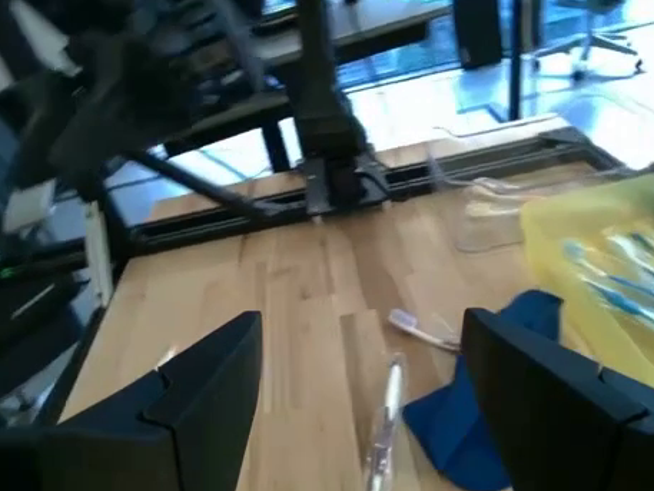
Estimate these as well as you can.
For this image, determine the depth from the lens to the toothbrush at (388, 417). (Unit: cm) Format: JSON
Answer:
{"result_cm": 41.4}
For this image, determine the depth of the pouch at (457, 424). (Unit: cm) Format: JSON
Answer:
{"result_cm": 38.2}
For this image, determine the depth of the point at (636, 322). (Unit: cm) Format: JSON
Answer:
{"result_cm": 42.3}
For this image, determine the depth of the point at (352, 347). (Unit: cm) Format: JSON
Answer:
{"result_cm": 50.0}
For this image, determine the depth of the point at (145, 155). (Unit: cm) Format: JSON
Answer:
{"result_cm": 65.9}
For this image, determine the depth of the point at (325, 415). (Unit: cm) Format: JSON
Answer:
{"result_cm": 43.7}
